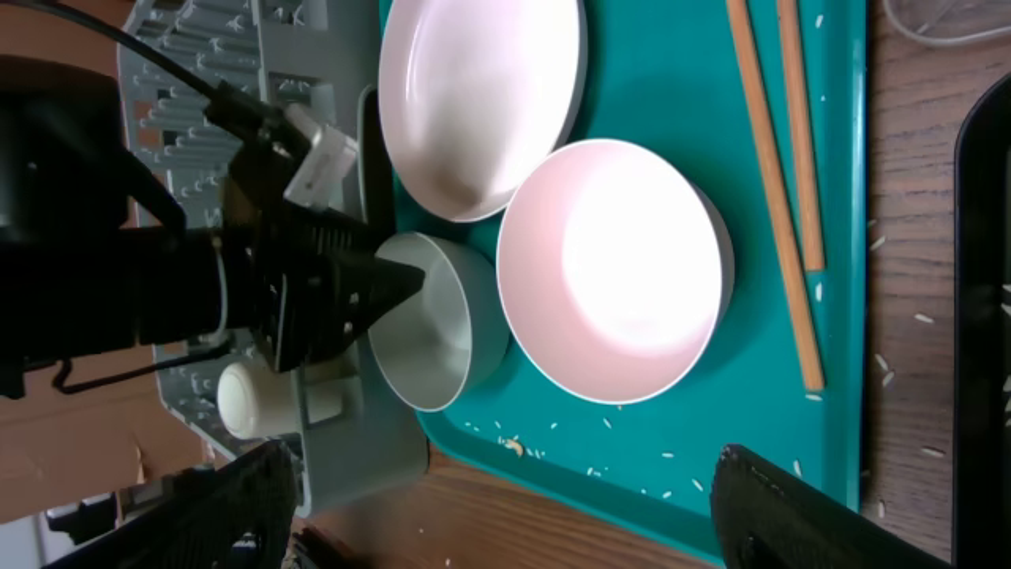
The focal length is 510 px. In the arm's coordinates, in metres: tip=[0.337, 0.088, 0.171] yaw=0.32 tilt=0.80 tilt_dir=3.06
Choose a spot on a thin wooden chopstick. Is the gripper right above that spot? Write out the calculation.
Thin wooden chopstick: pixel (806, 340)
Where the gripper would land: (782, 323)
Error right in the picture ≈ 0.011 m
Error up in the picture ≈ -0.006 m
Picture right, in the arm's axes = (cos(yaw), sin(yaw)) = (cos(0.32), sin(0.32)) = (0.949, 0.315)
Picture up, in the arm's axes = (-sin(yaw), cos(yaw)) = (-0.315, 0.949)
Move = error right * picture right + error up * picture up = 0.011 * (0.949, 0.315) + (-0.006) * (-0.315, 0.949) = (0.012, -0.002) m
New position = tip + move = (0.337, 0.088) + (0.012, -0.002) = (0.349, 0.086) m
Length of the move = sqrt(0.012^2 + (-0.002)^2) = 0.012 m
Lined up (within 0.02 m)? 0.012 < 0.02, so yes
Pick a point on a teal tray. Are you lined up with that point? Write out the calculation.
Teal tray: pixel (665, 92)
Where the gripper would land: (782, 323)
Error right in the picture ≈ -0.059 m
Error up in the picture ≈ 0.104 m
Picture right, in the arm's axes = (cos(yaw), sin(yaw)) = (cos(0.32), sin(0.32)) = (0.949, 0.315)
Picture up, in the arm's axes = (-sin(yaw), cos(yaw)) = (-0.315, 0.949)
Move = error right * picture right + error up * picture up = -0.059 * (0.949, 0.315) + 0.104 * (-0.315, 0.949) = (-0.089, 0.080) m
New position = tip + move = (0.337, 0.088) + (-0.089, 0.080) = (0.248, 0.168) m
Length of the move = sqrt((-0.089)^2 + 0.080^2) = 0.120 m
Lined up (within 0.02 m)? 0.120 >= 0.02, so no
